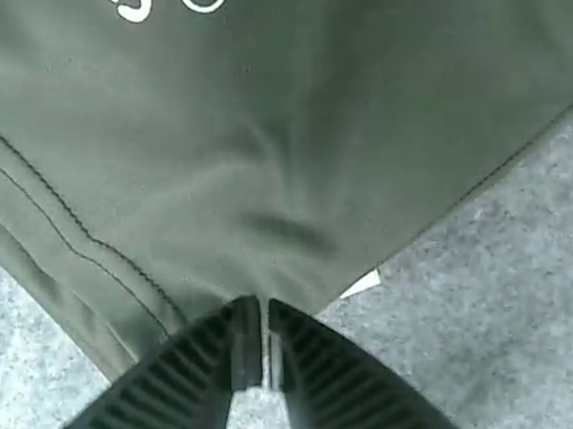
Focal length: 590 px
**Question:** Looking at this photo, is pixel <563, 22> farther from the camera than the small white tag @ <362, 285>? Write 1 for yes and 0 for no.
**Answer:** 0

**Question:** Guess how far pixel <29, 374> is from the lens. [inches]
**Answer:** About 7.7 inches

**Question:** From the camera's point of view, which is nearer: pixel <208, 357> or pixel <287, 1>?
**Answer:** Pixel <208, 357>

